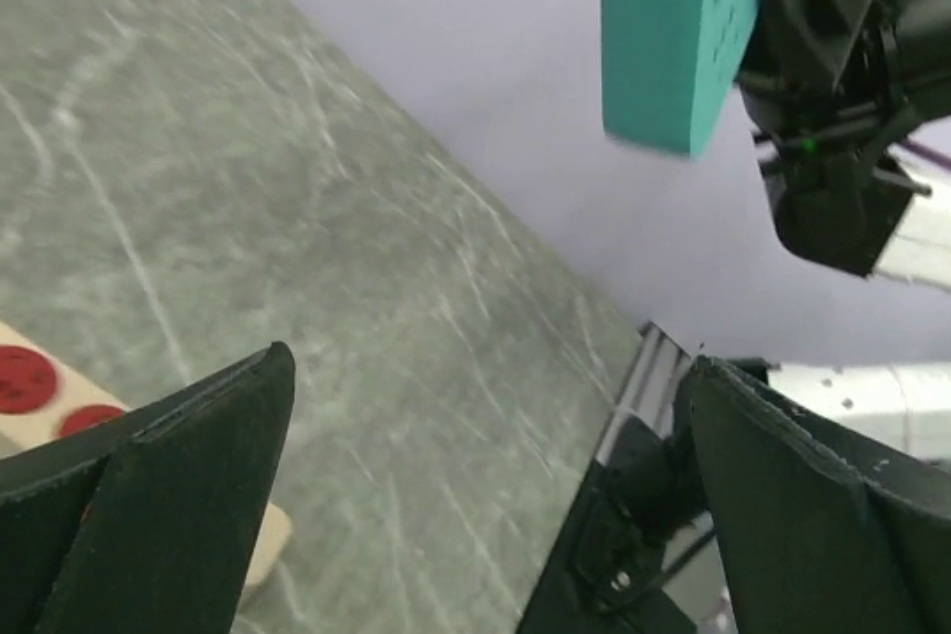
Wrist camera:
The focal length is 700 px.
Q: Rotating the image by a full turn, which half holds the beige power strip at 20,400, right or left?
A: left
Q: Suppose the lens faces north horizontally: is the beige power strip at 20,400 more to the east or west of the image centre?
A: west
